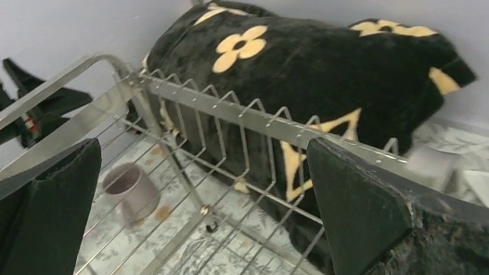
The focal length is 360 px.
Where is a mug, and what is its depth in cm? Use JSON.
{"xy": [130, 190], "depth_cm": 72.1}
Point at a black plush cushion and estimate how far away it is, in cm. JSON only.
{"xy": [373, 77], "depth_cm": 55.9}
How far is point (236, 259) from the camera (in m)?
0.629
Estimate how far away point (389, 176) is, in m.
0.100
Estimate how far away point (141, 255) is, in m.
0.694
